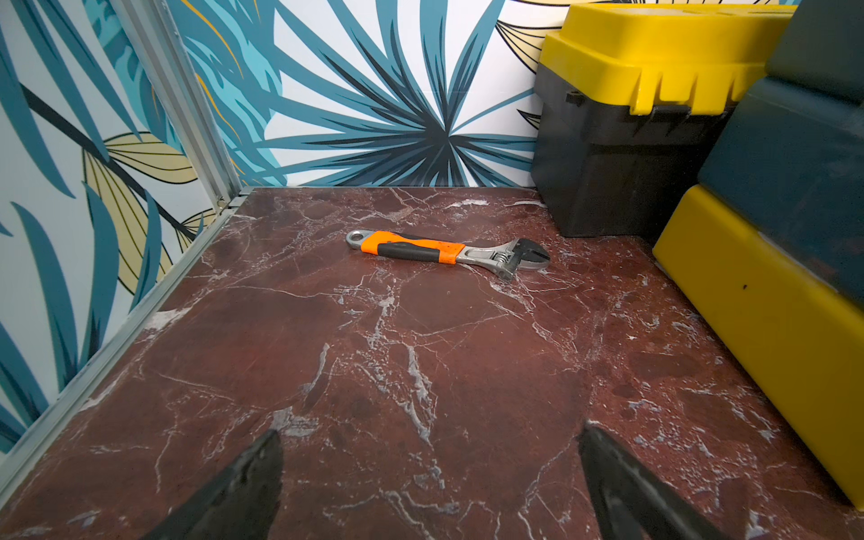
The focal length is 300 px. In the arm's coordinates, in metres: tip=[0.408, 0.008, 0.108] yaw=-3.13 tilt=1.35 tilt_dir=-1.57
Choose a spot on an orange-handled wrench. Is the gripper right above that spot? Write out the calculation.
Orange-handled wrench: pixel (444, 252)
Where the gripper would land: (424, 526)
Offset right in the image ≈ 0.017 m
Offset up in the image ≈ 0.196 m
Image right, in the arm's axes = (cos(yaw), sin(yaw)) = (cos(-3.13), sin(-3.13)) = (-1.000, -0.012)
Image up, in the arm's axes = (-sin(yaw), cos(yaw)) = (0.012, -1.000)
Move = offset right × image right + offset up × image up = 0.017 × (-1.000, -0.012) + 0.196 × (0.012, -1.000) = (-0.015, -0.196) m
Goal = tip + move = (0.408, 0.008) + (-0.015, -0.196) = (0.393, -0.188) m
Length of the move = √((-0.015)² + (-0.196)²) = 0.197 m
Lined up (within 0.02 m)? 0.197 ≥ 0.02, so no
